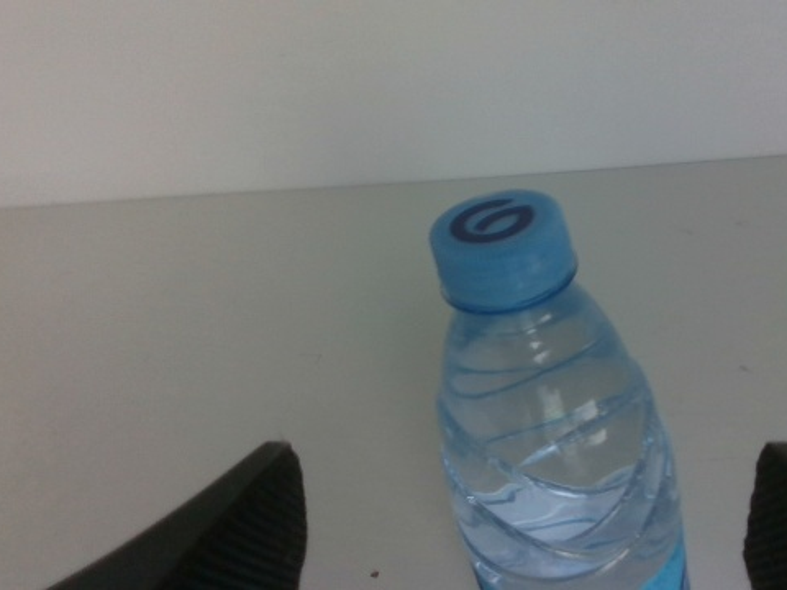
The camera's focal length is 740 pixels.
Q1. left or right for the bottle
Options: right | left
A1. right

